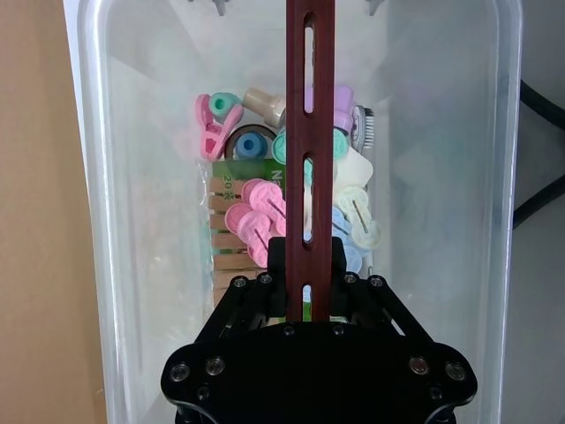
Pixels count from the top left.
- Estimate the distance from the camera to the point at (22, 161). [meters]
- The depth is 0.351 m.
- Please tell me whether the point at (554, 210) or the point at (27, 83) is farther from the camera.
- The point at (554, 210), I'd say.
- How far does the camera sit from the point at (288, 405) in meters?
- Depth: 0.099 m.
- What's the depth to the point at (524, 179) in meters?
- It's about 0.950 m away.
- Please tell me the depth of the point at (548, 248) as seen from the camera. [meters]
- That's 1.007 m.
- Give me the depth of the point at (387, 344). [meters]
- Somewhere near 0.118 m.
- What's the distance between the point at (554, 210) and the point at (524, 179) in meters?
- Around 0.141 m, point to point.
